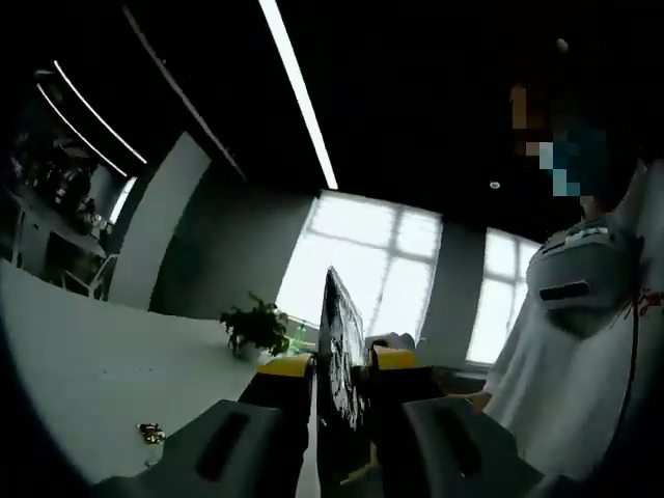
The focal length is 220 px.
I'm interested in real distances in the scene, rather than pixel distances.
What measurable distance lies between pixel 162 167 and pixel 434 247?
3658mm

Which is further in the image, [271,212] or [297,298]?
[271,212]

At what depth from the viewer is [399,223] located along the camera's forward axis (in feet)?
9.104

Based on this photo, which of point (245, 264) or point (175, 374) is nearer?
point (175, 374)

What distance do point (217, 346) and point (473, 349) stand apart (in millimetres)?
2609

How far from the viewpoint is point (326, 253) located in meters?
2.792

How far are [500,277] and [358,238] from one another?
6.580ft

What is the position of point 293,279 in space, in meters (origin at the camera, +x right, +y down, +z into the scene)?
(-0.549, 0.393, 2.741)

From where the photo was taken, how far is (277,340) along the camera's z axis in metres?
1.027

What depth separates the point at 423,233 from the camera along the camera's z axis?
267.4cm

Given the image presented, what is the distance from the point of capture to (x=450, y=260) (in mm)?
2465

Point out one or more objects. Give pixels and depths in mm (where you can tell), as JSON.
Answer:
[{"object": "potted plant", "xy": [256, 327], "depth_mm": 1015}, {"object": "white shirt", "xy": [581, 394]}, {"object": "white table", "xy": [93, 363]}, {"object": "thin dark panel", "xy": [342, 332]}]

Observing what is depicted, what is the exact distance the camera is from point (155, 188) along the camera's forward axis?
6.569 ft

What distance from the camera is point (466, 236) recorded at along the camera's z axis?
253.3 centimetres

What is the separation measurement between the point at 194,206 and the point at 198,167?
77.5 cm

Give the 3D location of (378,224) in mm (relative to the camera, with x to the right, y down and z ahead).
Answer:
(545, -313, 2821)

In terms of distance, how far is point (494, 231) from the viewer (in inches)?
97.63

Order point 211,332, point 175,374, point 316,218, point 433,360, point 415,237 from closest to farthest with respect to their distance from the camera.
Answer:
point 175,374, point 211,332, point 433,360, point 415,237, point 316,218
